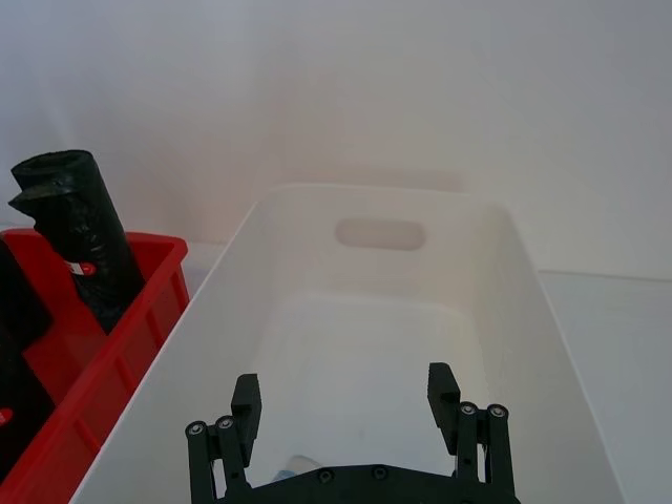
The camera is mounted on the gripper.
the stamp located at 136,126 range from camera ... no stamp in view
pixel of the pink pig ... not in this picture
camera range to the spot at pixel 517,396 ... 0.248 m
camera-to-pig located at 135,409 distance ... not in the image
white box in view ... true
